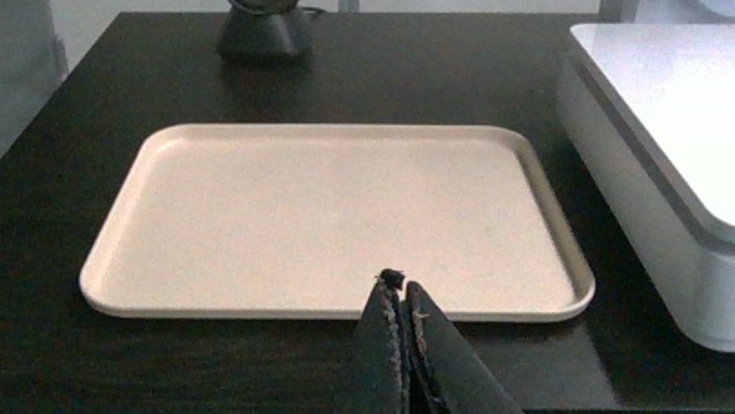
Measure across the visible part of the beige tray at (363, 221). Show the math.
Physical span ≈ 30.2 cm
Edge pixels: (106, 219), (567, 224)
Apparent span = √((567 − 106)² + (224 − 219)²) = 461 px
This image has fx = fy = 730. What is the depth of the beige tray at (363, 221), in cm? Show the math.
Distance = focal length × physical span ÷ apparent span = 730 × 30.2 ÷ 461 = 47.8 cm
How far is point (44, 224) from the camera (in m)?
0.497
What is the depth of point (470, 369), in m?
0.081
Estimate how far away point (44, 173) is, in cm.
55.6
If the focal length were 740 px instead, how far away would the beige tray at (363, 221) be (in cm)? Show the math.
Distance = focal length × physical span ÷ apparent span = 740 × 30.2 ÷ 461 = 48.5 cm
